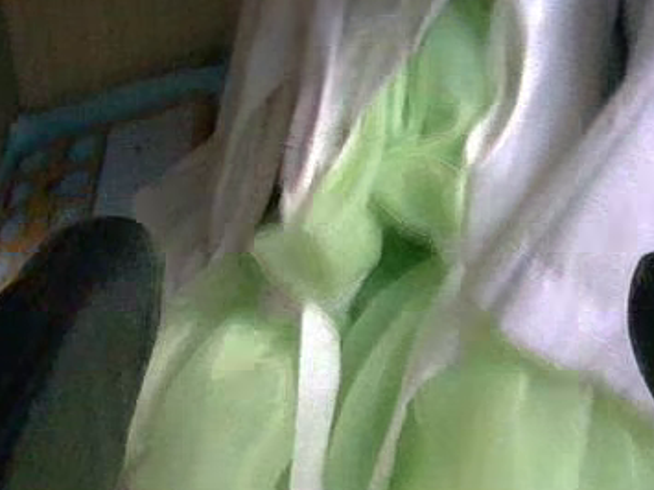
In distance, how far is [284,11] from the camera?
302 mm

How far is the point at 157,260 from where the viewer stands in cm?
10.1

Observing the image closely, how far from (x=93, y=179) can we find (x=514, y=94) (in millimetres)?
457

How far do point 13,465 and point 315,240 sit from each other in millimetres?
221

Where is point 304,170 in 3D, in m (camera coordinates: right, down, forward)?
(-0.008, -0.028, 0.284)

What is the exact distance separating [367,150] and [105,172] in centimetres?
41.9

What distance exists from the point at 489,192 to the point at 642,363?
16.6 cm

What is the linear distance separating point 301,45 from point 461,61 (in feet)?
0.221

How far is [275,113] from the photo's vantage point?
0.328 meters

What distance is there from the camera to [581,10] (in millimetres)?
258

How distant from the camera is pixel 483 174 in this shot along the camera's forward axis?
26.3 cm

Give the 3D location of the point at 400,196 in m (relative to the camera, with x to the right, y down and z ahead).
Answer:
(0.028, -0.018, 0.278)

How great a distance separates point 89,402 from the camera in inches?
3.01

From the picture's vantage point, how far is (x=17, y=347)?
0.225ft

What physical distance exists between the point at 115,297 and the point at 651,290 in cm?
6.8

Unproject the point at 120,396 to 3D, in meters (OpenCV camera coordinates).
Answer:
(-0.024, 0.018, 0.088)

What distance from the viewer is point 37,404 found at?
0.210 feet

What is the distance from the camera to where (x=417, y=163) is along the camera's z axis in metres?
0.272
